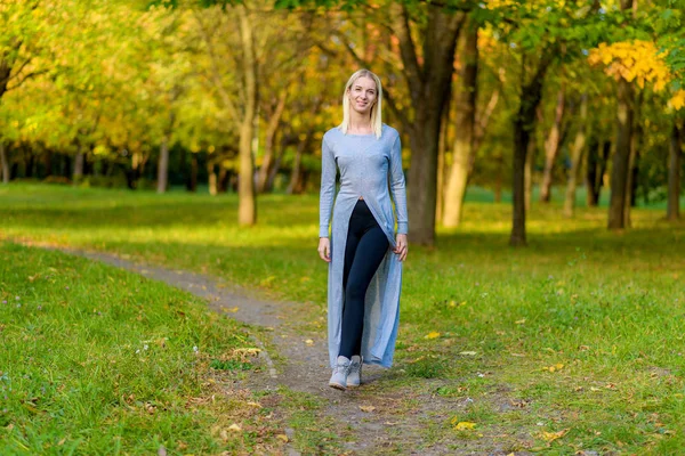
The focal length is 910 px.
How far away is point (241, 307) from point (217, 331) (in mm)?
2665

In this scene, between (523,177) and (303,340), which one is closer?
(303,340)

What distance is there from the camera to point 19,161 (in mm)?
68250

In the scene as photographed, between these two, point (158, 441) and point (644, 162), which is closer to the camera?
point (158, 441)

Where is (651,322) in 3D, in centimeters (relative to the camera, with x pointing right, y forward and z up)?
(281, 829, -86)

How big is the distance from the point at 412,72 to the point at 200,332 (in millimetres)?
10912

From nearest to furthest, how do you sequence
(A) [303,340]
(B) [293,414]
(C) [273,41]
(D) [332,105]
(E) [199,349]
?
(B) [293,414] → (E) [199,349] → (A) [303,340] → (C) [273,41] → (D) [332,105]

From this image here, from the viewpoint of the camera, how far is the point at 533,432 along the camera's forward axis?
18.3ft

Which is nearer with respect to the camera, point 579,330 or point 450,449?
point 450,449

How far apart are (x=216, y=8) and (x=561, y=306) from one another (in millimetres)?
17048

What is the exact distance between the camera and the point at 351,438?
221 inches

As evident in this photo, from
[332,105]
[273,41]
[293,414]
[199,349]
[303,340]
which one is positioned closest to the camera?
[293,414]

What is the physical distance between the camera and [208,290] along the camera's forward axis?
12.3 meters

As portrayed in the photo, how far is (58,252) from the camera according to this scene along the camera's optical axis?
44.9 ft

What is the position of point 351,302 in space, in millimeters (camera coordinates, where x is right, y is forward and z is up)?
(62, 6645, -545)

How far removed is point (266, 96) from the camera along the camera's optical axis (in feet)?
134

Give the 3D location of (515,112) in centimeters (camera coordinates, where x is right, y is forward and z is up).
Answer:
(357, 1881, 239)

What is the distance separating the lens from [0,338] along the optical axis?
7.46 metres

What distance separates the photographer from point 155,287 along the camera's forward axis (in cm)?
1030

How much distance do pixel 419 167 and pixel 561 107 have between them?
63.1 ft

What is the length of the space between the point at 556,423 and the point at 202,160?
68.1 m

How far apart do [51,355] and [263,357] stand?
5.82 ft

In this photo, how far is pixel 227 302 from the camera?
1120cm
